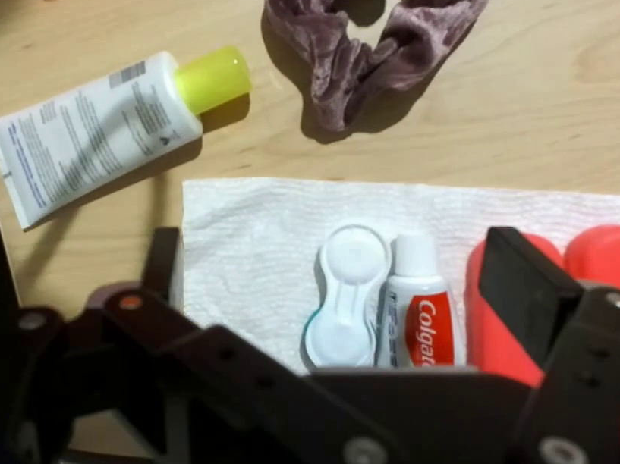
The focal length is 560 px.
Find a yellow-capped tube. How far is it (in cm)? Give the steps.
Pixel: (99, 136)
Edges: (105, 77), (141, 166)
Apparent size = √((141 - 105)² + (166 - 77)²) = 96 px
Real size ≈ 4.1 cm
Distance = focal length × real size / apparent size = 560 × 4.1 / 96 = 23.9 cm
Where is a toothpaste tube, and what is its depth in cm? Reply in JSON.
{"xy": [417, 323], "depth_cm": 23.2}
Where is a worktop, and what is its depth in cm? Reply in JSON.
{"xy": [571, 111], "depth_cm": 24.0}
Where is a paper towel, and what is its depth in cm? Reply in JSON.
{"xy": [247, 247], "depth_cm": 25.5}
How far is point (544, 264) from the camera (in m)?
0.134
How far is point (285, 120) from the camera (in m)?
0.252
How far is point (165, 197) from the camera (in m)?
0.259
